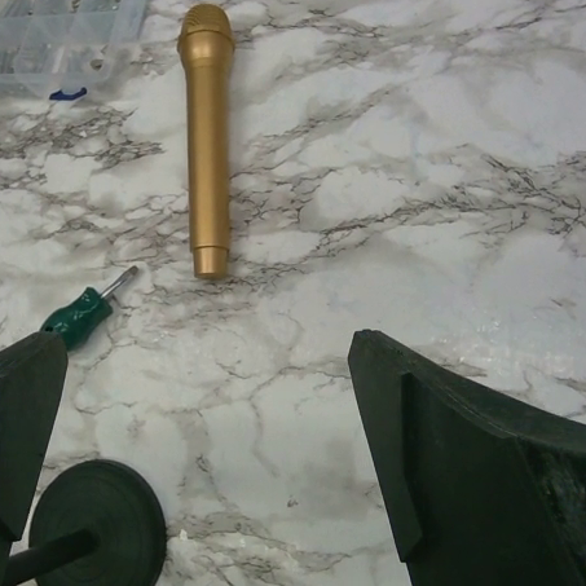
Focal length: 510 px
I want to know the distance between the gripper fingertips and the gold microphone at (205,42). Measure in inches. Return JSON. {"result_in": 13}
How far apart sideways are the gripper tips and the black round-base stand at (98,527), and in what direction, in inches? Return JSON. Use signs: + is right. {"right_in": -3}
